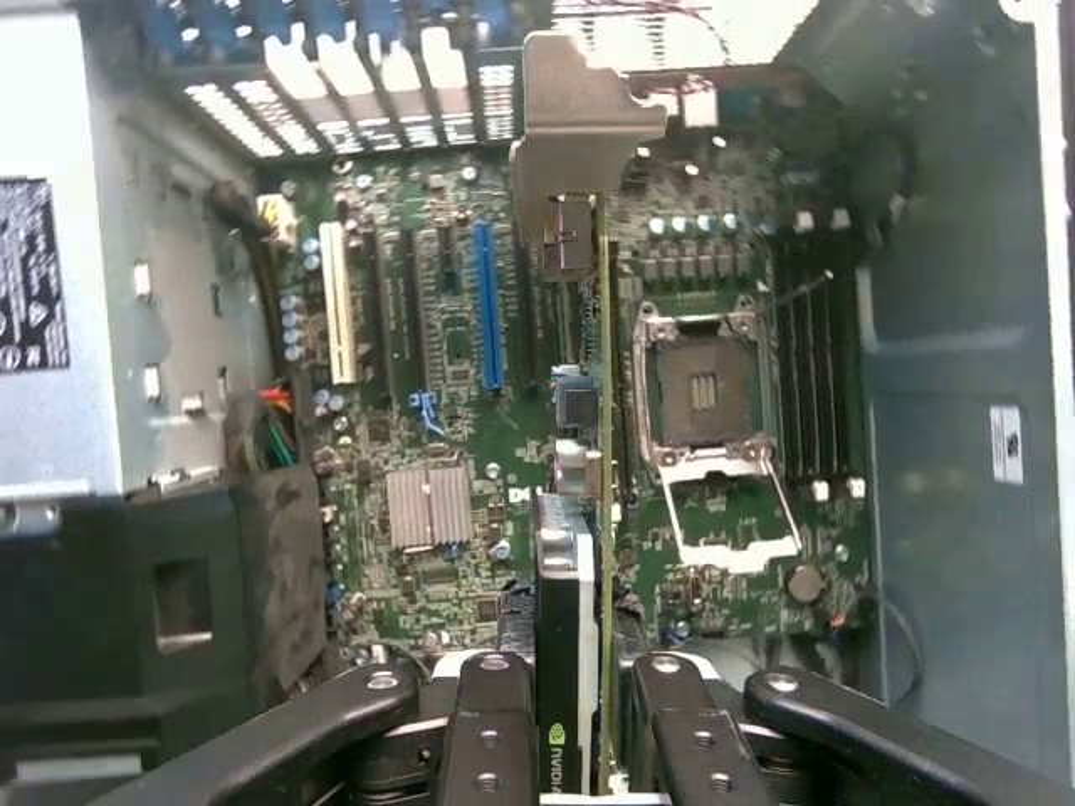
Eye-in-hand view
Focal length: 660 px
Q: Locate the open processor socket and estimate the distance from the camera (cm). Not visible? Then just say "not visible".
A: x=706, y=388, 37.1cm
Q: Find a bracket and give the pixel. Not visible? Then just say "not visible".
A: x=580, y=120
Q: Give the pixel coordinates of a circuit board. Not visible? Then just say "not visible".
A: x=437, y=388
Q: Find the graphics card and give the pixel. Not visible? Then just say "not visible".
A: x=571, y=590
